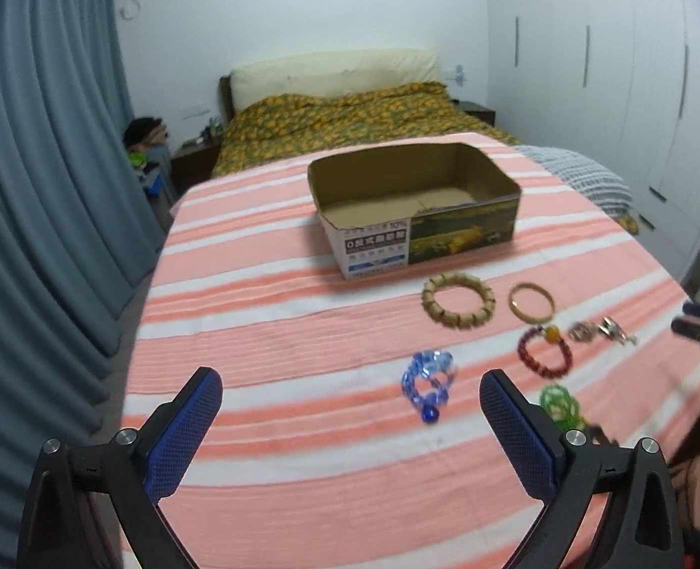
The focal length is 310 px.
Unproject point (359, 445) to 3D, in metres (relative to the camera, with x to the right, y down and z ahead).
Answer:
(0.009, 0.144, 0.249)

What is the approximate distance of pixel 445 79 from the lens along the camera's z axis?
7.396 feet

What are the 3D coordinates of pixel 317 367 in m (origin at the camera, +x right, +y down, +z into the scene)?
(-0.033, 0.087, 0.312)

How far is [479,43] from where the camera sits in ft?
6.668

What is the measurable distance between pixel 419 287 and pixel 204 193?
0.550m

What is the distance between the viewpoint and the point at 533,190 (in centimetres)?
55.2

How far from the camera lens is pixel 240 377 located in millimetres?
307

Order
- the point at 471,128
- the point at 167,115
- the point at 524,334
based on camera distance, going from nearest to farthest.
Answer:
the point at 524,334
the point at 471,128
the point at 167,115

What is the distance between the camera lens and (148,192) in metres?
1.670

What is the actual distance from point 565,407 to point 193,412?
0.315 metres

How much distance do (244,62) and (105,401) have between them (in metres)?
2.388

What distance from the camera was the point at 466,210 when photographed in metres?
0.369

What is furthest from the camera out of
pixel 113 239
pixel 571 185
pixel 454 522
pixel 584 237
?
pixel 113 239

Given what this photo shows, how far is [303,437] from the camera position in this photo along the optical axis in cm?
25.7

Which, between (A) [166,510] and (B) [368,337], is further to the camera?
(B) [368,337]

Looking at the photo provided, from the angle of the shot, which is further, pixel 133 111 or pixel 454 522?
pixel 133 111

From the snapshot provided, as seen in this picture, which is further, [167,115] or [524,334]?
[167,115]

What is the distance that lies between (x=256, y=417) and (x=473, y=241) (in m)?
0.358

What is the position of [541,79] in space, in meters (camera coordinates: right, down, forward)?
(1.520, -1.616, 1.688)

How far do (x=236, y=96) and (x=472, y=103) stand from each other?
6.851 feet

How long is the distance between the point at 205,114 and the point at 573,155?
2.503 m

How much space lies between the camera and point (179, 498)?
0.676 ft

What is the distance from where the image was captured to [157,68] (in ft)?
5.254
